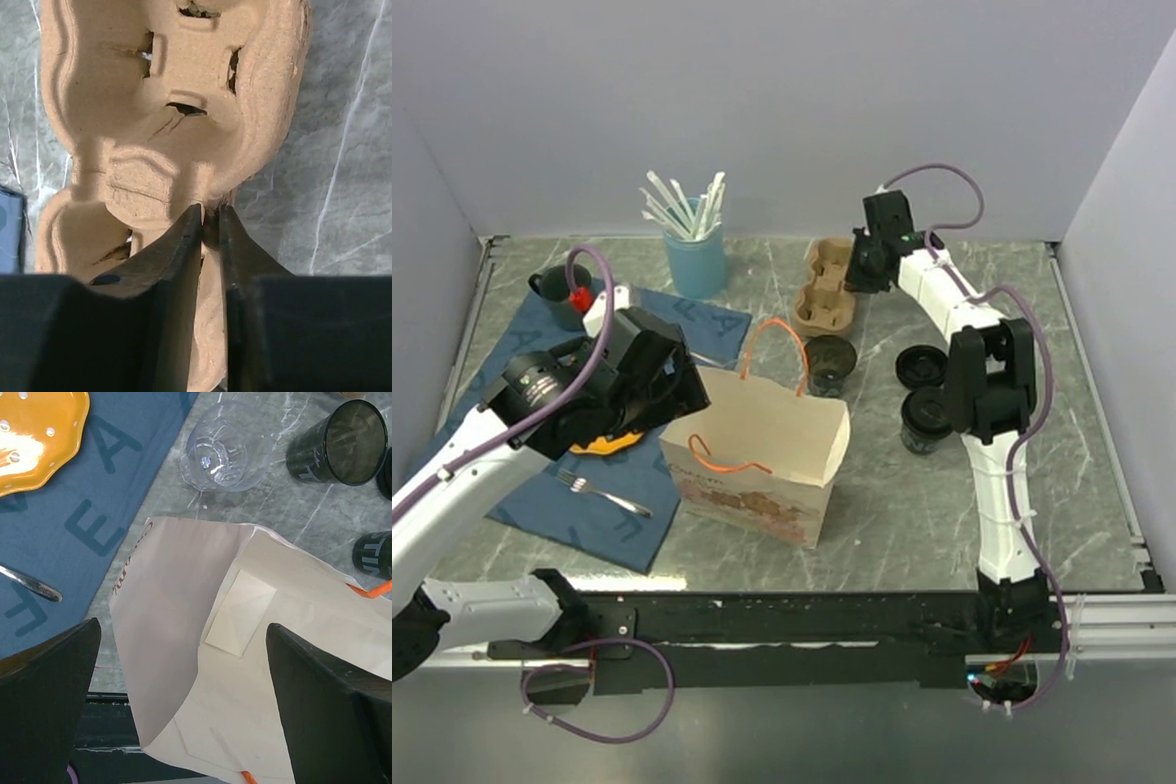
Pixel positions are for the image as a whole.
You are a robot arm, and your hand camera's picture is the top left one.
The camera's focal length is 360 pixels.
Input: How far ahead along the tool axis is the cup carrier at 170,62 from the TCP? I need it in cm.
Output: 7.2 cm
Input: Whether the cup carrier at 170,62 is to the gripper's right. Write 1 for yes and 0 for no.
Output: 0
